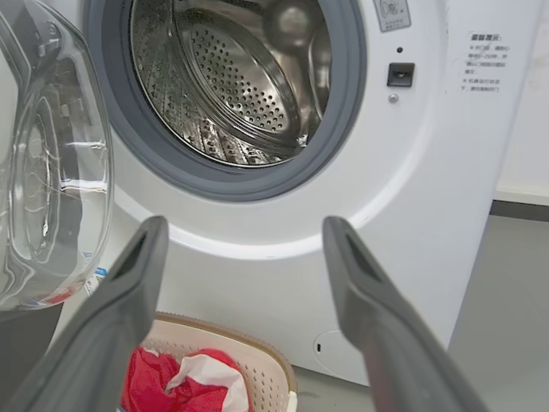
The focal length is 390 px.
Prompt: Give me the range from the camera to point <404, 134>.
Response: That's 40.5 centimeters.

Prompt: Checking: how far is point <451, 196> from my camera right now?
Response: That's 40.6 centimeters.

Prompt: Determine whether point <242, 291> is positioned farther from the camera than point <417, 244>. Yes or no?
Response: yes

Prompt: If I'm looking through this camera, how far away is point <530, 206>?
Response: It's 98.1 centimeters away.

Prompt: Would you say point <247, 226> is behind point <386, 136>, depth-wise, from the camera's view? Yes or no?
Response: yes

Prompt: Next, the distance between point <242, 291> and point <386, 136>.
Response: I'd say 29.9 centimeters.

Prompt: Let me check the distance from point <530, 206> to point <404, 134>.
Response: Close to 75.4 centimeters.

